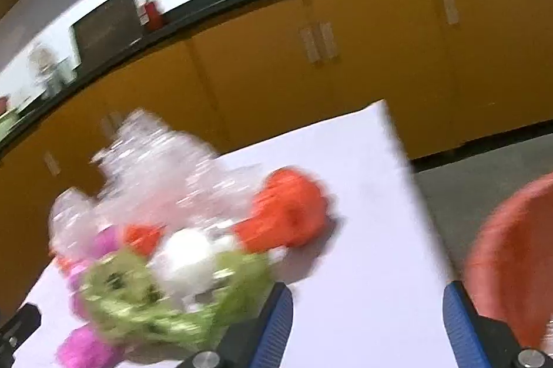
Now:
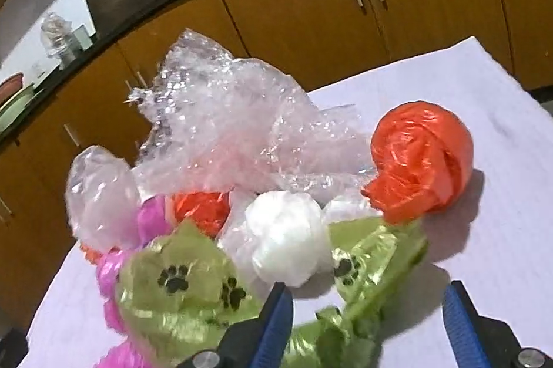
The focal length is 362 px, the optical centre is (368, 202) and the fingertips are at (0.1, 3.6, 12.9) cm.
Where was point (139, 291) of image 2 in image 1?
[92, 286]
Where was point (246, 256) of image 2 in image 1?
[165, 271]
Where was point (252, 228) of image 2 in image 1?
[168, 253]
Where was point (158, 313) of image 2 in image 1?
[103, 300]
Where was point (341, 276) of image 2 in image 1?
[217, 288]
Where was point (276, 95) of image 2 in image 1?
[192, 162]
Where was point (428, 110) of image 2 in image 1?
[286, 175]
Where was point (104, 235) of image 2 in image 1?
[75, 250]
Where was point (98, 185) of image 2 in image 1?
[72, 216]
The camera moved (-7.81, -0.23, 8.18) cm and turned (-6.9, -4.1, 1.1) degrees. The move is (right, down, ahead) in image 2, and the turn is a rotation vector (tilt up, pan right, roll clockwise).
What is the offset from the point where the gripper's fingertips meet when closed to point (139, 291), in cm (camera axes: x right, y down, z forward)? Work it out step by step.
Same point in image 1: (92, 286)
Lens distortion: too large to triangulate
Depth by eye ≈ 14.6 cm
Right of the camera ≈ -11.1 cm
Down from the camera ≈ 4.4 cm
Offset = (right, down, depth) - fingertips = (-11.1, 4.4, 14.6) - (0.1, 3.6, 12.9) = (-11.2, 0.8, 1.7) cm
Would closing now pinch that exact spot? no
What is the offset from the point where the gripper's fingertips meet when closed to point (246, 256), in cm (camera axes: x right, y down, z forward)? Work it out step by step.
Same point in image 1: (165, 271)
Lens distortion: too large to triangulate
Depth by eye ≈ 19.1 cm
Right of the camera ≈ -6.8 cm
Down from the camera ≈ 3.0 cm
Offset = (right, down, depth) - fingertips = (-6.8, 3.0, 19.1) - (0.1, 3.6, 12.9) = (-6.9, -0.6, 6.2) cm
Would closing now pinch that exact spot? no
